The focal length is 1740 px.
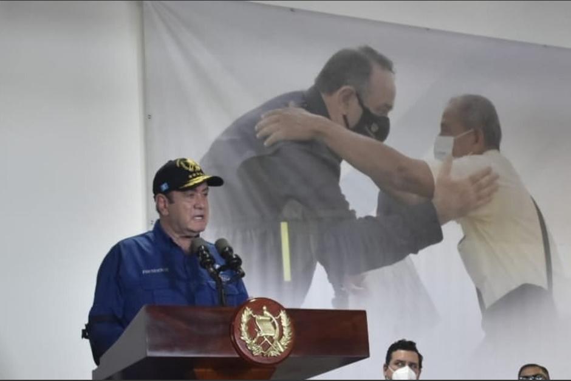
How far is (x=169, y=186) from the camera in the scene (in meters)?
4.20

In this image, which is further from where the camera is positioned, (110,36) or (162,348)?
(110,36)

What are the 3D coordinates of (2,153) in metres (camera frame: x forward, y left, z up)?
(5.51, 0.90, 0.12)

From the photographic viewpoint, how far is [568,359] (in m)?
6.21

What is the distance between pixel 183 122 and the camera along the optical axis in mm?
6005

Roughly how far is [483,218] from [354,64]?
771 millimetres

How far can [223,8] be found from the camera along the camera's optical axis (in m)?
6.38

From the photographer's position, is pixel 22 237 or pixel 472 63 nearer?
pixel 22 237

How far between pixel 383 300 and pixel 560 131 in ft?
3.73

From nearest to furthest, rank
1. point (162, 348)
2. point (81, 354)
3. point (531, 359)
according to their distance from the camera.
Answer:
point (162, 348), point (81, 354), point (531, 359)

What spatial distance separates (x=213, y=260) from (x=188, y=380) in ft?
1.49

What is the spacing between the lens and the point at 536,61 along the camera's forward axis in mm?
7014

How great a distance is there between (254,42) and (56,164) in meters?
1.07

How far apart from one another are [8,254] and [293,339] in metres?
2.23

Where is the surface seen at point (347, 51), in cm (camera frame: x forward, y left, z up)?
(670, -24, 53)

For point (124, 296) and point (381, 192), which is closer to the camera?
point (124, 296)

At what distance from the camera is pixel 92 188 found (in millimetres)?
5765

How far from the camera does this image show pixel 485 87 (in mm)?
6889

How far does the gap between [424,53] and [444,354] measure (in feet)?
4.26

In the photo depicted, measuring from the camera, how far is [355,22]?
22.3ft

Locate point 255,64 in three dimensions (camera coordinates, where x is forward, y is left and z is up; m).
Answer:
(6.36, 0.11, 0.46)

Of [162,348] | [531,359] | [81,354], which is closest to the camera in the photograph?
[162,348]

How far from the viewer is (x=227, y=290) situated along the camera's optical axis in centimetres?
399
